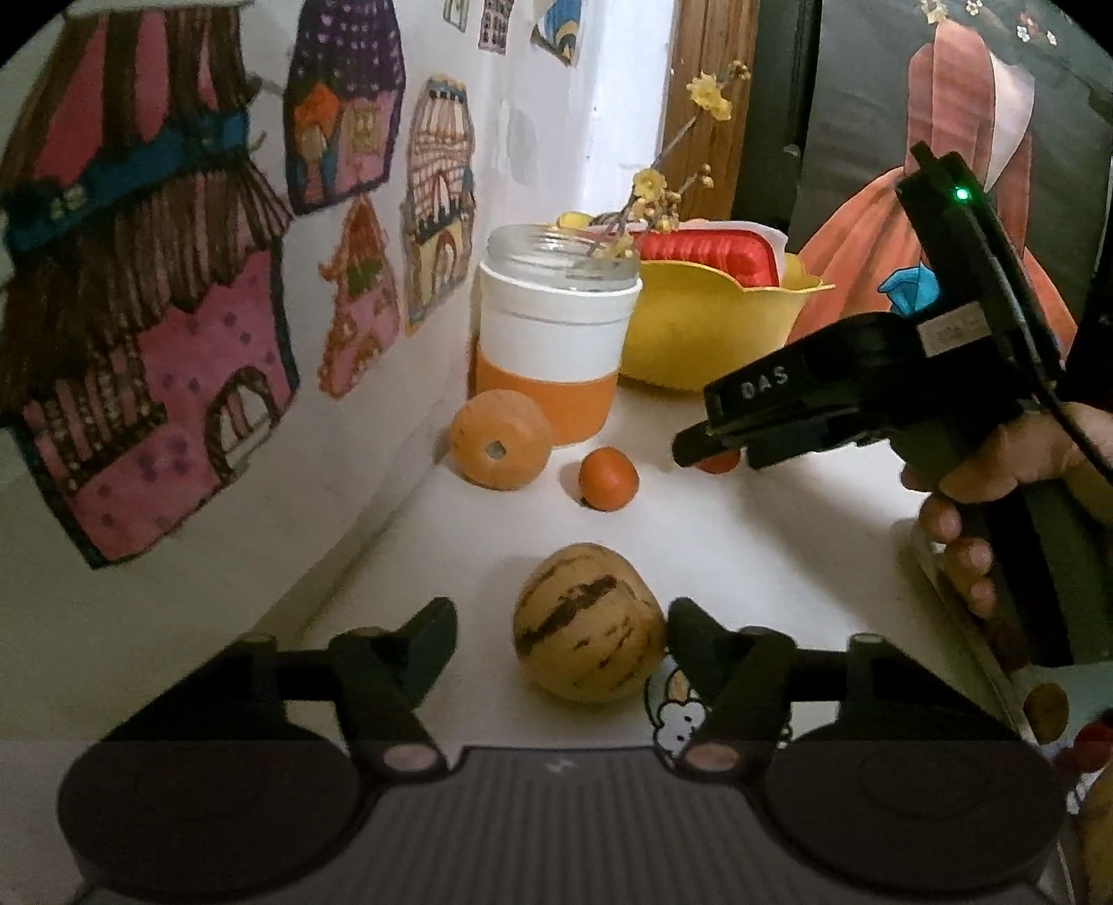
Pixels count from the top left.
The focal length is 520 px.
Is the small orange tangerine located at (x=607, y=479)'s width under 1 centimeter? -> no
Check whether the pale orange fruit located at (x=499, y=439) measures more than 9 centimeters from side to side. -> no
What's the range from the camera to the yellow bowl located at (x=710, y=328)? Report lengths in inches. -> The yellow bowl located at (x=710, y=328) sits about 11.6 inches away.
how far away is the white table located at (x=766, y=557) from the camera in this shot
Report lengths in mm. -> Roughly 230 millimeters from the viewpoint.
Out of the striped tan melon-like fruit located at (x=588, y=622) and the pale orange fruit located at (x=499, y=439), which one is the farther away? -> I'd go with the pale orange fruit.
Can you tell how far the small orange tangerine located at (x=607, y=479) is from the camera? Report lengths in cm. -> Around 23.4 centimeters.
